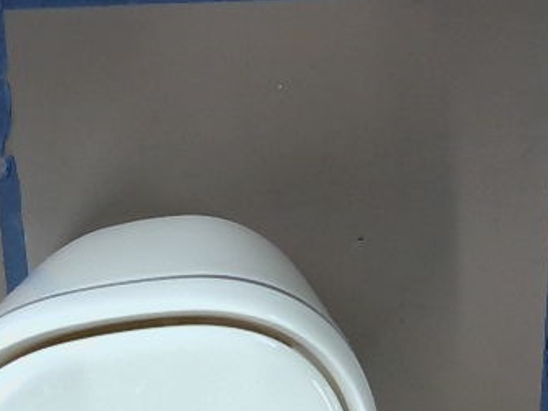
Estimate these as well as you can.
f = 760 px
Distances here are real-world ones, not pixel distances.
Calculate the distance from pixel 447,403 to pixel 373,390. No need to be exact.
4 centimetres
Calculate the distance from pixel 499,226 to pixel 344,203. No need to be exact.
7 centimetres
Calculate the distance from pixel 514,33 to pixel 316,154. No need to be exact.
10 centimetres
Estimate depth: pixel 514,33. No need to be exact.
33 centimetres
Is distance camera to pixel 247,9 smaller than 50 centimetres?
yep
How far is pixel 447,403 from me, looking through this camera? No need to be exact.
36 centimetres
